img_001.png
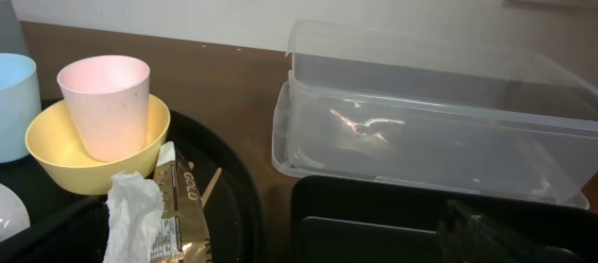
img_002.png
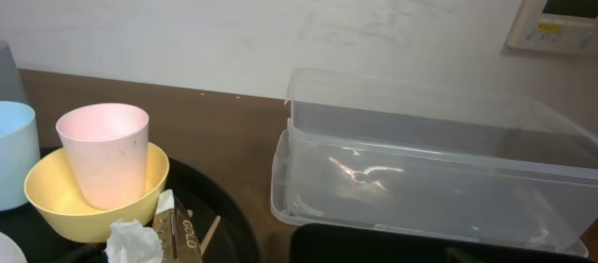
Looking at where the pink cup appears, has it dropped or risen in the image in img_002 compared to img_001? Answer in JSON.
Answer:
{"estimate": "dropped"}
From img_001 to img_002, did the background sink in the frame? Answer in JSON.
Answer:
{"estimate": "yes"}
